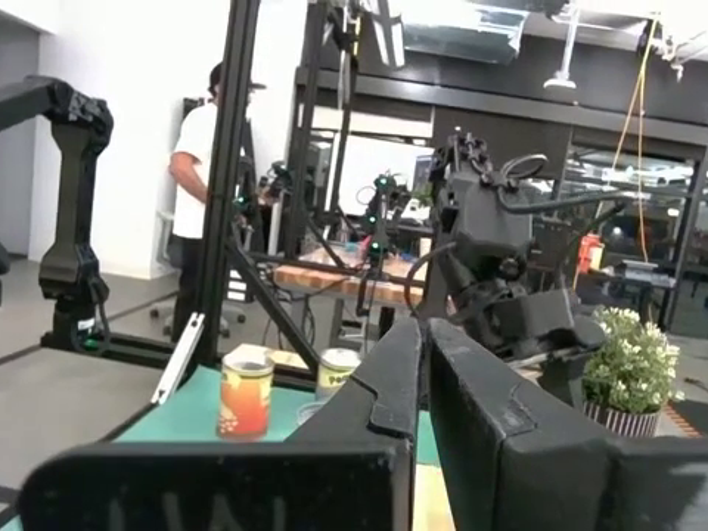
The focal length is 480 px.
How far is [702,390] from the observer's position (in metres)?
3.359

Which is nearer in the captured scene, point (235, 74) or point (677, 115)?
point (235, 74)

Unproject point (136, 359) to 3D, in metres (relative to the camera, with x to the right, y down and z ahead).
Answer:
(-0.364, 0.157, 0.836)

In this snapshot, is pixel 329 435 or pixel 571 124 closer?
pixel 329 435

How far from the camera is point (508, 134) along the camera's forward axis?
4229 mm

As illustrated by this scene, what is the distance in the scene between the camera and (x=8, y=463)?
198.7 centimetres

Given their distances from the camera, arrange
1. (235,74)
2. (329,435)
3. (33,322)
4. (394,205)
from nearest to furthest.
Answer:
(329,435) < (235,74) < (394,205) < (33,322)

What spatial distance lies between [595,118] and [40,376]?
14.656ft

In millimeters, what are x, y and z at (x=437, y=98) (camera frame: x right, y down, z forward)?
(741, -1485, 4226)

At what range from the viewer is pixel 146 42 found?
405.3 cm

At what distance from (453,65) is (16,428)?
3.924 m

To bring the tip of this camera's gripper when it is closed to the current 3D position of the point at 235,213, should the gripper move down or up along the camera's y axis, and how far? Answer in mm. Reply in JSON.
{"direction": "up", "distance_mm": 102}

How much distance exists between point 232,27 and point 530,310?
0.605 metres

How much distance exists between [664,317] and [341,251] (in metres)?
3.711

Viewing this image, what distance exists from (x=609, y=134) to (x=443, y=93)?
1529 mm

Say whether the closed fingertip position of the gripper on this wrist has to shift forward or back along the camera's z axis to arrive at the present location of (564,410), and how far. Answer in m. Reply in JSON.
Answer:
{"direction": "back", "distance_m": 0.044}

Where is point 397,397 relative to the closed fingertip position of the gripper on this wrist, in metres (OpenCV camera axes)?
(-0.012, 0.001, -0.039)

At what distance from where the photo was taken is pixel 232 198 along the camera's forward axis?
76.4 centimetres

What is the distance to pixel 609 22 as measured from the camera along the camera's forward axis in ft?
11.599

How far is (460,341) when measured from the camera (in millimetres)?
91

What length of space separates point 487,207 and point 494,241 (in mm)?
31

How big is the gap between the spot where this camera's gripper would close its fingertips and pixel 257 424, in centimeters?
57.2

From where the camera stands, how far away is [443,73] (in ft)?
13.703

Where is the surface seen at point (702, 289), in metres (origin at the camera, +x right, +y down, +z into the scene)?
(3.319, 0.232, 4.345)

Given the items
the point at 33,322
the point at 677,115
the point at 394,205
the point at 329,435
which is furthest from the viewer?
the point at 677,115

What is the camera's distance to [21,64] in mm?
4066

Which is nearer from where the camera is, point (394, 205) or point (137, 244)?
point (394, 205)
